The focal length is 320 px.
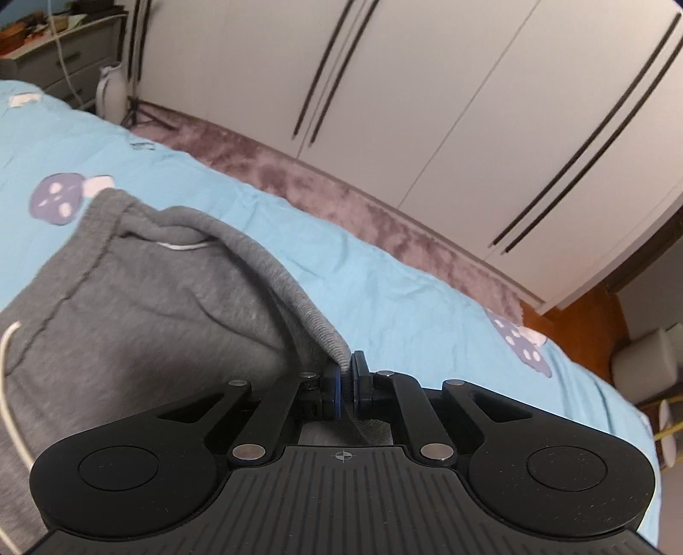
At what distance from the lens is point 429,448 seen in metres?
0.062

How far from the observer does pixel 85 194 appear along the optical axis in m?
0.241

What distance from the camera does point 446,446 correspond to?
0.062 m

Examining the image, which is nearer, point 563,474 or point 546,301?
point 563,474

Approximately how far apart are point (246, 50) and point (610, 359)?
7.956 ft

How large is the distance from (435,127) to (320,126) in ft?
1.243

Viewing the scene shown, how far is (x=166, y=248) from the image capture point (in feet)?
0.725

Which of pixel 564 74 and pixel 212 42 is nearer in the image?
pixel 564 74

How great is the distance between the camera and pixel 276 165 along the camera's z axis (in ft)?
3.564

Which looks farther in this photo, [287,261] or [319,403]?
[287,261]

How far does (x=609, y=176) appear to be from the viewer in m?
0.761

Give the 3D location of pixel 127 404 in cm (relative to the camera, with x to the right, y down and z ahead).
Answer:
(-13.4, 7.5, 15.5)

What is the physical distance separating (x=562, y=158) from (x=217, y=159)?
115.7 cm

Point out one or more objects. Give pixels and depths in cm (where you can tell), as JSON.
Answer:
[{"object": "white drawstring", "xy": [4, 404]}, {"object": "dresser", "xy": [92, 54]}, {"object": "mauve rug", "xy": [342, 188], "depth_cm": 115.6}, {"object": "light blue bedsheet", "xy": [384, 273], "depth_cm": 34.1}]

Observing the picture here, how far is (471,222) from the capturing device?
110.6 centimetres

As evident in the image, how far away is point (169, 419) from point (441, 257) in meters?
1.189

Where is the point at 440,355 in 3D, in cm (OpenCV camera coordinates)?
(9.7, 7.2, 30.9)

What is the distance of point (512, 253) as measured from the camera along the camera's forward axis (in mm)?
1141
